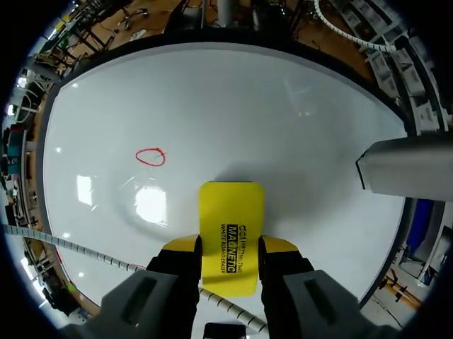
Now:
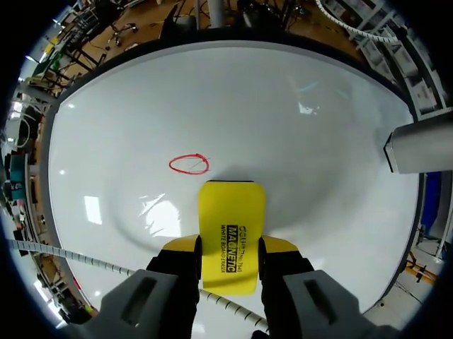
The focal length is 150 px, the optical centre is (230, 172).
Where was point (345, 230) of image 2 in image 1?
[299, 241]
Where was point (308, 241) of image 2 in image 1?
hidden
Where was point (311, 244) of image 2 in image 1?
hidden
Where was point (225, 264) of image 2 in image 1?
moved
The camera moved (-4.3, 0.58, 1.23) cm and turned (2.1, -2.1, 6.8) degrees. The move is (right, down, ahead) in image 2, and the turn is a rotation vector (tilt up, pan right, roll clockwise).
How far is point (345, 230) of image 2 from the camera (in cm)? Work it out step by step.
Match in image 1: (299, 241)
Lens distortion: too large to triangulate
Estimated depth ~ 13.2 cm
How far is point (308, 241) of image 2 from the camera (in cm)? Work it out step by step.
Match in image 1: hidden, so can't triangulate
Estimated depth ~ 13.3 cm
